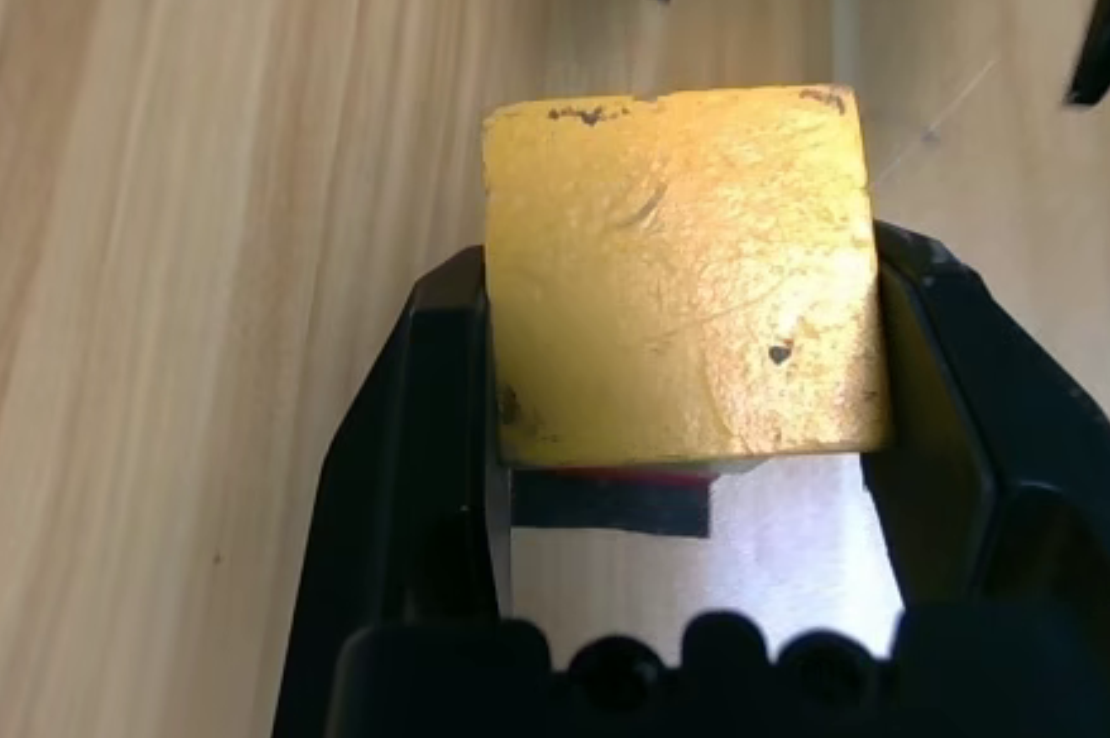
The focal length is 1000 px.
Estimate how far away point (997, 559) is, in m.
0.08
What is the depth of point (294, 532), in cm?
24.6
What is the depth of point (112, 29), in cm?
29.4
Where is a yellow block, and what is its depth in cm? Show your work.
Position in the image: (683, 266)
Endpoints: (488, 291), (877, 263)
Size in pixels = sqrt((877 - 488)^2 + (291 - 263)^2) = 390 px
True size: about 4.3 cm
Depth = focal length * true size / size in pixels = 1000 * 4.3 / 390 = 11.0 cm
